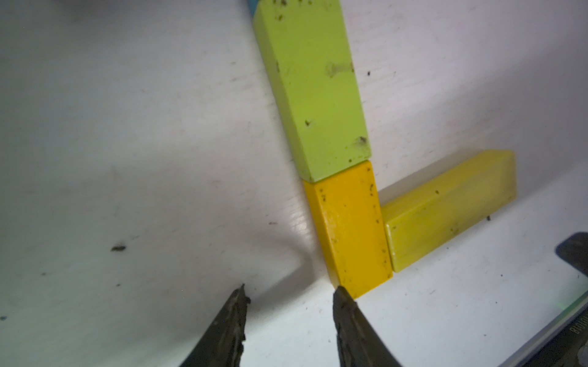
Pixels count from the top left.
(1) Give the depth of the spot at (343, 75) relative to the camera. No need to be exact.
Solution: 8 cm
(2) Depth estimate for the spot at (225, 250), please. No need to be exact.
Solution: 9 cm
(3) Looking at this photo, what's the depth of the spot at (224, 296)? No need to be exact.
Solution: 10 cm
(4) Could you estimate how far the spot at (202, 225) is from the camera? No need to be exact.
Solution: 9 cm
(5) Find the distance between the spot at (499, 167) and the camera. No need to be exact.
Solution: 11 cm
